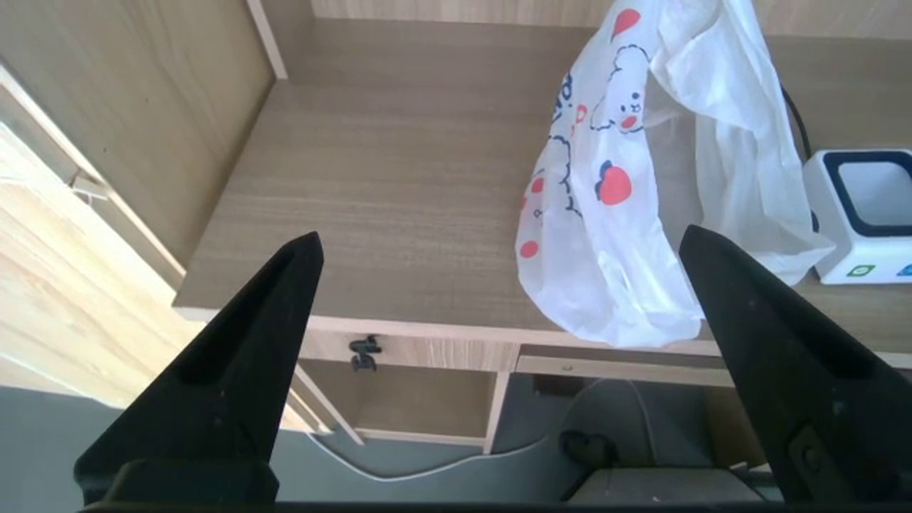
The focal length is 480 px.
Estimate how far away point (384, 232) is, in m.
0.453
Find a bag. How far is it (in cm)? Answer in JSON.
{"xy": [670, 147], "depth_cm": 49.5}
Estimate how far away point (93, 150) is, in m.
0.354
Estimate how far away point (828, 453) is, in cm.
7.8
